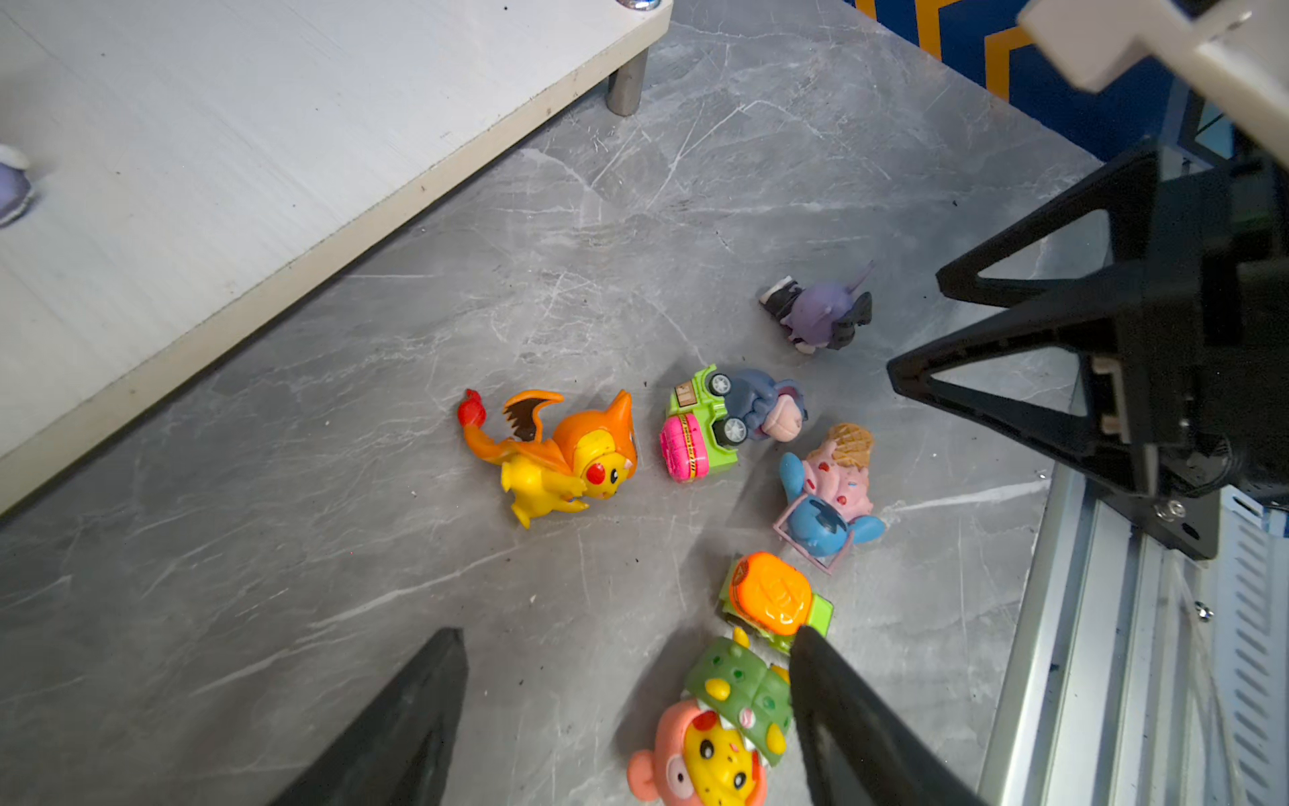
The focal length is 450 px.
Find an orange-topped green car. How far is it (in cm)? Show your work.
Position in the image: (767, 594)
Endpoints: (757, 630), (799, 571)
Size in pixels = sqrt((799 - 757)^2 + (630 - 571)^2) = 72 px
Real size: about 2.8 cm
Depth = focal length * real size / size in pixels = 450 * 2.8 / 72 = 17.5 cm
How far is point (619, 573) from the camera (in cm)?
20.8
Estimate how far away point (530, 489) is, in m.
0.184
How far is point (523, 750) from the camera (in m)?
0.177
